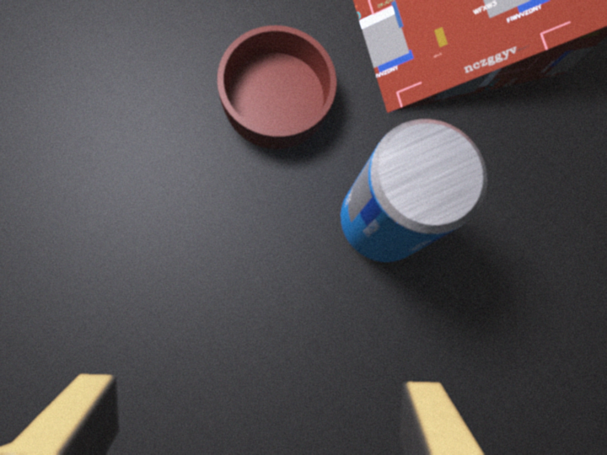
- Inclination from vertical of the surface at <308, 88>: 90°
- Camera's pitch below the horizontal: 78°
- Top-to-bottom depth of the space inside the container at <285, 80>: 0.030 m
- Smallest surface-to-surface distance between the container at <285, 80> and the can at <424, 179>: 0.049 m
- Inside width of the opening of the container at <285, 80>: 0.077 m
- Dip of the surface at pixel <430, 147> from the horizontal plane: 0°
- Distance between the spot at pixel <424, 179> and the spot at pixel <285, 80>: 0.177 m
